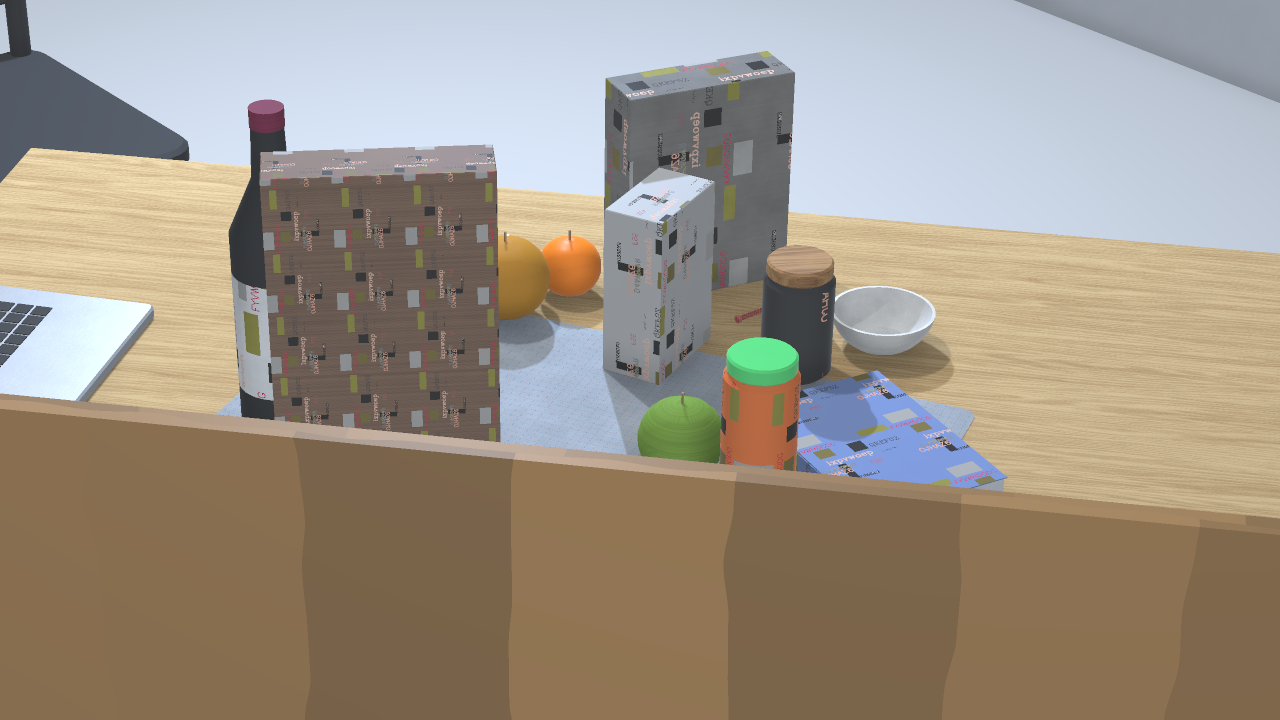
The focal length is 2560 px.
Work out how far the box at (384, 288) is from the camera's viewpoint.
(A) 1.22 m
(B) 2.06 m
B
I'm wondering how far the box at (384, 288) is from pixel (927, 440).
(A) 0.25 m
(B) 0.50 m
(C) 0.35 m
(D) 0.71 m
B
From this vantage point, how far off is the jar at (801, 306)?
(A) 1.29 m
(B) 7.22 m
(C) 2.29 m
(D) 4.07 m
C
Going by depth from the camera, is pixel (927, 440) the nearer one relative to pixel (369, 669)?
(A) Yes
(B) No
B
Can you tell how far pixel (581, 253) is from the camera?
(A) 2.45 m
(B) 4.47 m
A
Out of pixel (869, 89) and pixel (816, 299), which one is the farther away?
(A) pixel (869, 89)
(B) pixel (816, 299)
A
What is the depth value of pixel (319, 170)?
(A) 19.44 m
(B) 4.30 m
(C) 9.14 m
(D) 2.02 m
D
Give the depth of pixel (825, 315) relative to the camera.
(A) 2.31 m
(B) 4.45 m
A
